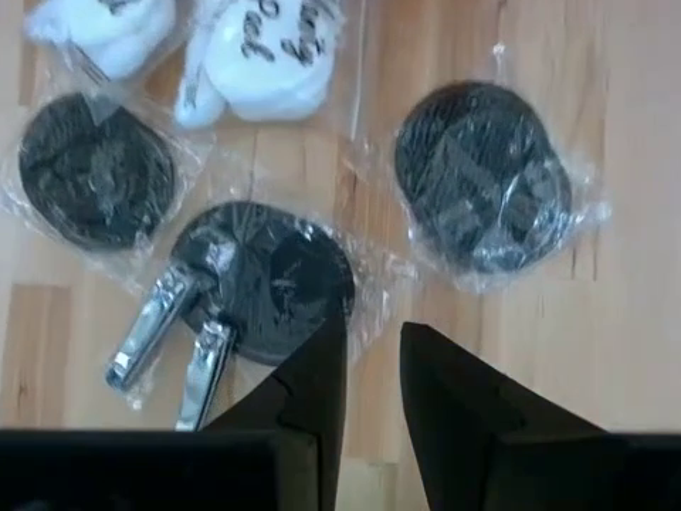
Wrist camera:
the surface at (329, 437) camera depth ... 0.072 m
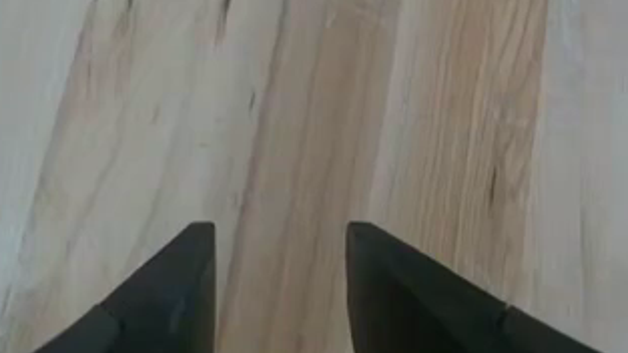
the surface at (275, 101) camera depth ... 0.180 m
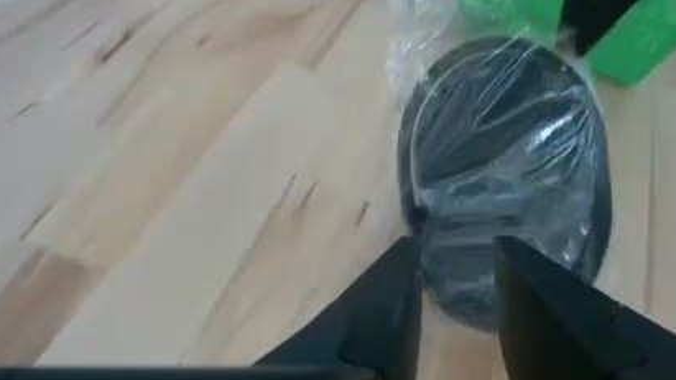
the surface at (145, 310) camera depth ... 0.220 m
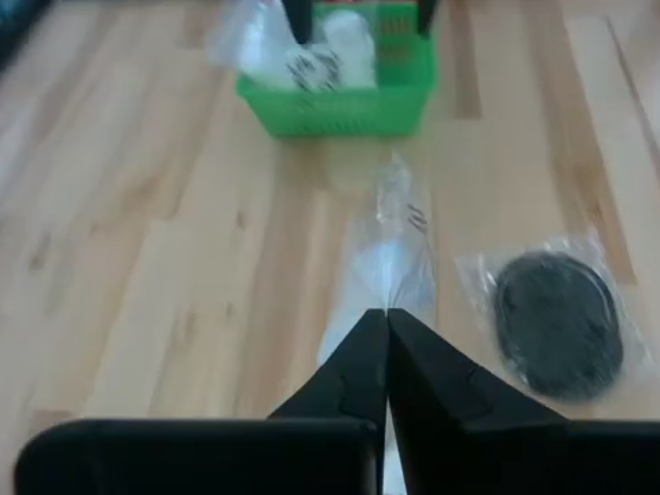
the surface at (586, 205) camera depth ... 0.319 m
